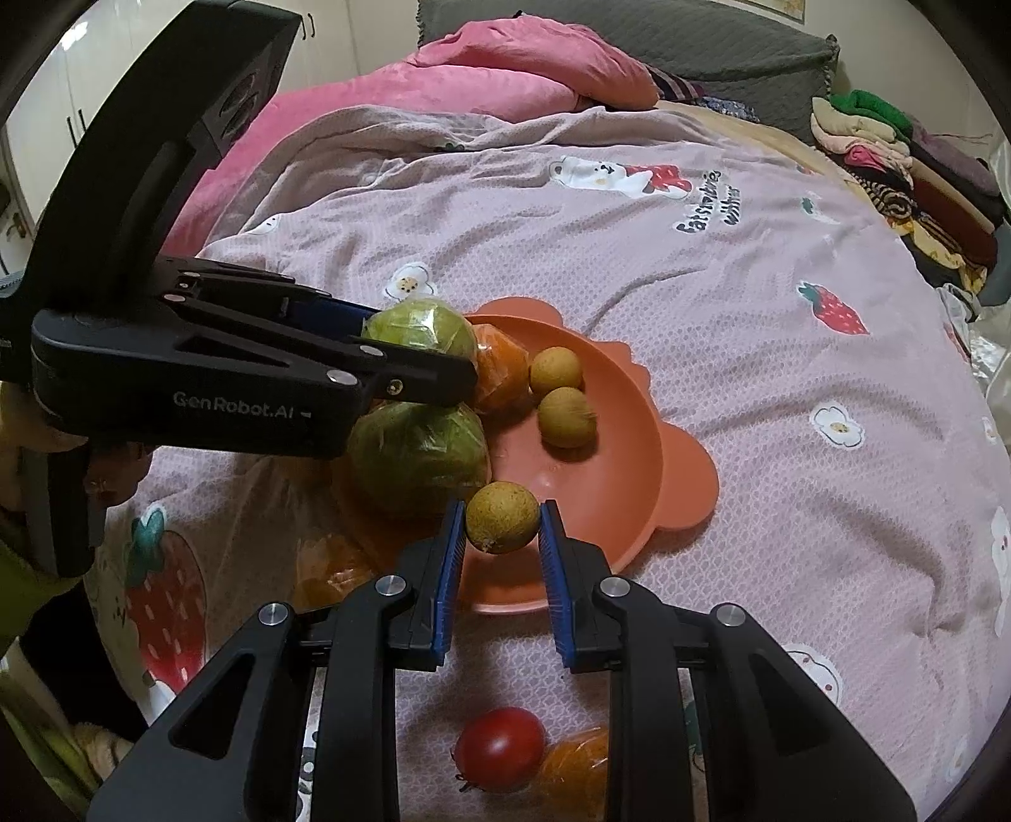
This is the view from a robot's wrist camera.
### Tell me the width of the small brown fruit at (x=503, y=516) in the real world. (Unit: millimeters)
21 millimeters

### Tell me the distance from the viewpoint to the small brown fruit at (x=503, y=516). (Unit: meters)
0.107 meters

